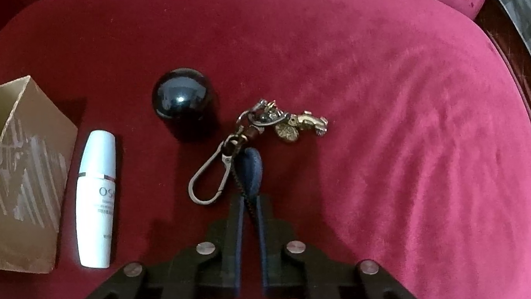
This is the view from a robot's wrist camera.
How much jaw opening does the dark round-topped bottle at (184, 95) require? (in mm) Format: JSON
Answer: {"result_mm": 34}
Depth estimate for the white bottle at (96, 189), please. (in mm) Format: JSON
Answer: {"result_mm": 118}
